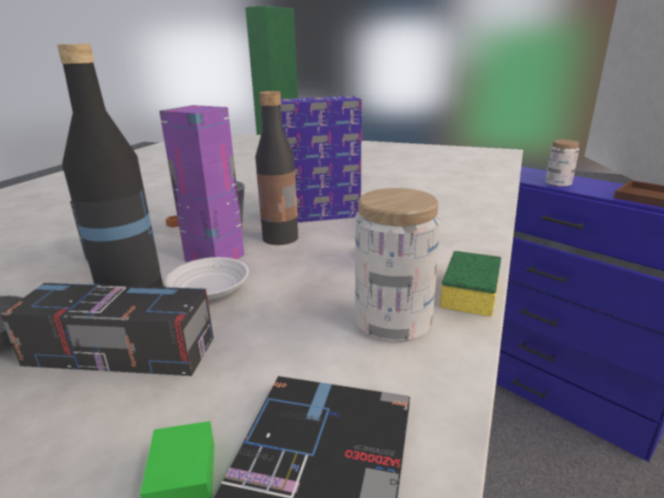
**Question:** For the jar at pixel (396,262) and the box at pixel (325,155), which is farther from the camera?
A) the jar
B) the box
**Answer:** B

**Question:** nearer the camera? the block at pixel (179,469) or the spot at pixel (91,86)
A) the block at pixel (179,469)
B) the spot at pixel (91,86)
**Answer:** A

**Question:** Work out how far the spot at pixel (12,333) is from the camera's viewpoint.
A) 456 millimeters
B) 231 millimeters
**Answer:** A

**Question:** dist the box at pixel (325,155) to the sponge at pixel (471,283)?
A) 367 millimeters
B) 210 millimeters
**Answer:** A

